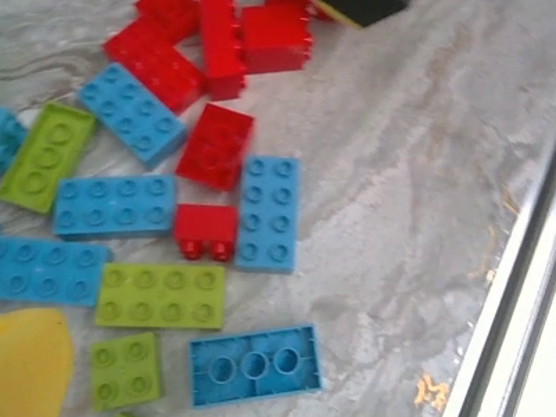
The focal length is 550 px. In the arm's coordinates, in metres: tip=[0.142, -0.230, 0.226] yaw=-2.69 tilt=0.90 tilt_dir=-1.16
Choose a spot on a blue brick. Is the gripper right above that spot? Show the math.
Blue brick: at (275, 363)
Where the gripper would land: (295, 378)
Gap right in the picture ≈ -0.011 m
Gap up in the picture ≈ 0.007 m
Picture right, in the arm's axes = (cos(yaw), sin(yaw)) = (cos(-2.69), sin(-2.69)) = (-0.900, -0.436)
Picture up, in the arm's axes = (-sin(yaw), cos(yaw)) = (0.436, -0.900)
Move = gap right × picture right + gap up × picture up = -0.011 × (-0.900, -0.436) + 0.007 × (0.436, -0.900) = (0.013, -0.002) m
New position = tip + move = (0.142, -0.230) + (0.013, -0.002) = (0.155, -0.232) m
Length of the move = √(0.013² + (-0.002)²) = 0.013 m
Lined up (within 0.02 m)? 0.013 < 0.02, so yes
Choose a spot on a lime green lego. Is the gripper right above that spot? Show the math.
Lime green lego: at (142, 295)
Where the gripper would land: (295, 378)
Gap right in the picture ≈ -0.080 m
Gap up in the picture ≈ 0.039 m
Picture right, in the arm's axes = (cos(yaw), sin(yaw)) = (cos(-2.69), sin(-2.69)) = (-0.900, -0.436)
Picture up, in the arm's axes = (-sin(yaw), cos(yaw)) = (0.436, -0.900)
Move = gap right × picture right + gap up × picture up = -0.080 × (-0.900, -0.436) + 0.039 × (0.436, -0.900) = (0.089, 0.000) m
New position = tip + move = (0.142, -0.230) + (0.089, 0.000) = (0.231, -0.230) m
Length of the move = √(0.089² + 0.000²) = 0.089 m
Lined up (within 0.02 m)? 0.089 ≥ 0.02, so no
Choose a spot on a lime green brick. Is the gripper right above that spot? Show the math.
Lime green brick: at (49, 153)
Where the gripper would land: (295, 378)
Gap right in the picture ≈ -0.147 m
Gap up in the picture ≈ 0.121 m
Picture right, in the arm's axes = (cos(yaw), sin(yaw)) = (cos(-2.69), sin(-2.69)) = (-0.900, -0.436)
Picture up, in the arm's axes = (-sin(yaw), cos(yaw)) = (0.436, -0.900)
Move = gap right × picture right + gap up × picture up = -0.147 × (-0.900, -0.436) + 0.121 × (0.436, -0.900) = (0.185, -0.045) m
New position = tip + move = (0.142, -0.230) + (0.185, -0.045) = (0.327, -0.275) m
Length of the move = √(0.185² + (-0.045)²) = 0.190 m
Lined up (within 0.02 m)? 0.190 ≥ 0.02, so no
